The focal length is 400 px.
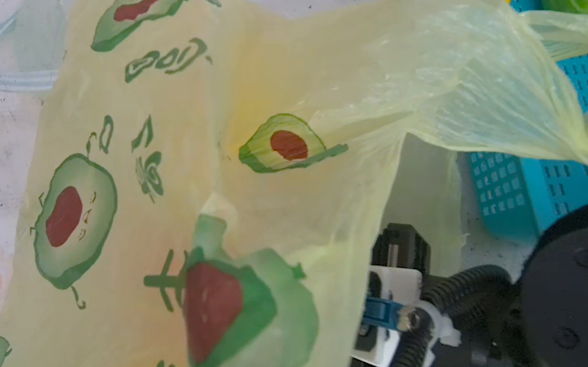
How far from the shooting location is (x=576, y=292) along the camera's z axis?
0.491 ft

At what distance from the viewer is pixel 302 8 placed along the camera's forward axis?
391 mm

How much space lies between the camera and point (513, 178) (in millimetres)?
309

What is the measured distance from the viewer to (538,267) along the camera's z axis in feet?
0.514

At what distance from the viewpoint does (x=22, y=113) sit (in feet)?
1.051

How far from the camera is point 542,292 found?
152 millimetres

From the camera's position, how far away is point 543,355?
0.143 m

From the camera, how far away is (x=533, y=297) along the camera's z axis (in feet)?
0.500

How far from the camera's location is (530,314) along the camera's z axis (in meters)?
0.150
